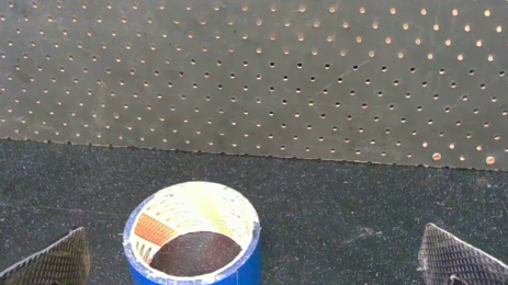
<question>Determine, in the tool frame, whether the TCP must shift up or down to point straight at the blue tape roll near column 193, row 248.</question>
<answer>It's down.</answer>
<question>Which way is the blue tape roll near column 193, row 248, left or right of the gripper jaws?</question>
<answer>Looks like left.</answer>
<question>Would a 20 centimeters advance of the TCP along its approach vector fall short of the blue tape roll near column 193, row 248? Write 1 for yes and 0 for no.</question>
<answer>0</answer>
